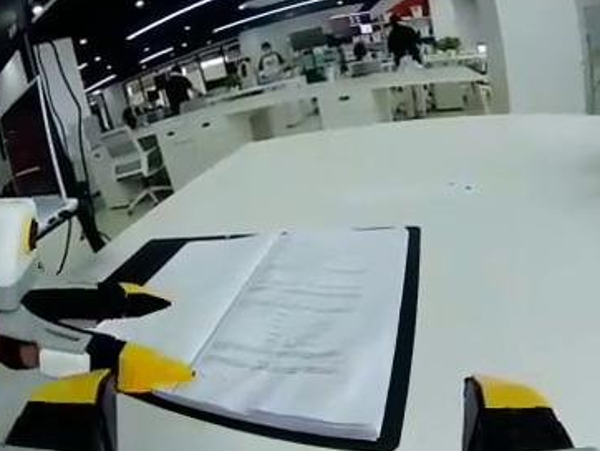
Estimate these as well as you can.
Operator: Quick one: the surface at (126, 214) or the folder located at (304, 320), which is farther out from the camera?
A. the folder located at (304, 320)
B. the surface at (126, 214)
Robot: B. the surface at (126, 214)
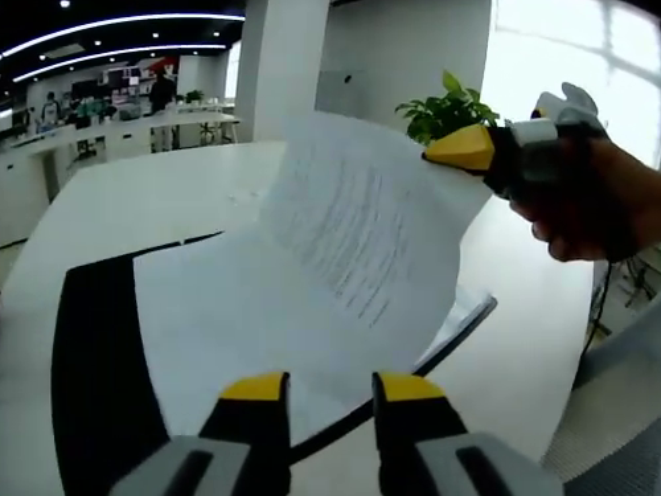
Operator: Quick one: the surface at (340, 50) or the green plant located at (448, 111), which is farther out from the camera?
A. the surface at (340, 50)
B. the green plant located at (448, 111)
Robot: A. the surface at (340, 50)
